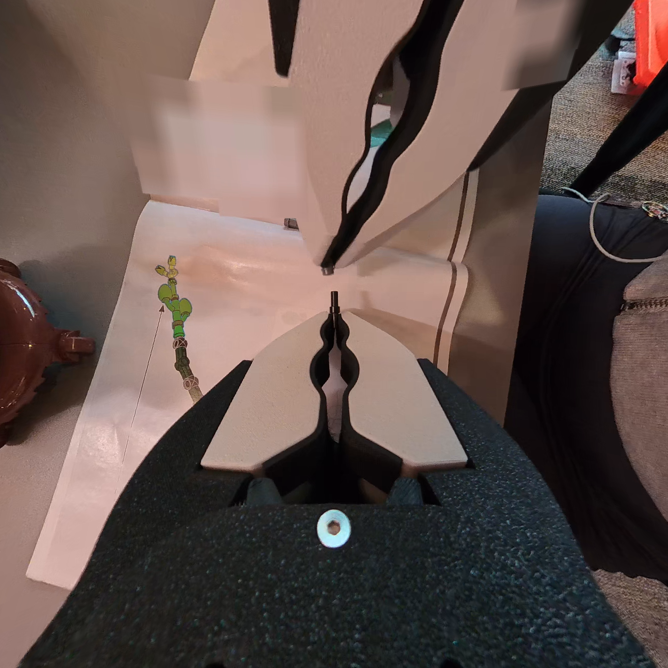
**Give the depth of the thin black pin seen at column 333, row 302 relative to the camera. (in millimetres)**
Around 133 mm.

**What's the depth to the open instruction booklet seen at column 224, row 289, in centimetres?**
I'd say 15.1 cm.

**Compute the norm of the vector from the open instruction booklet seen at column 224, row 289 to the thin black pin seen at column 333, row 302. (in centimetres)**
About 6.2 cm, straight-line.

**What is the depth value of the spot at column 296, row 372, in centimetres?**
I'd estimate 9.1 cm.

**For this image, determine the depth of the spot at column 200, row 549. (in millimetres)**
It's about 47 mm away.

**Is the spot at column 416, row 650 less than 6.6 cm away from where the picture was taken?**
Yes.

